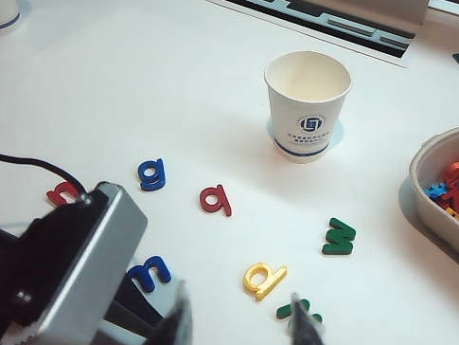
Q1. Fingertips to the paper cup at x=308, y=107, what's the distance? Measure in cm. No need to be exact.
A1. 26 centimeters

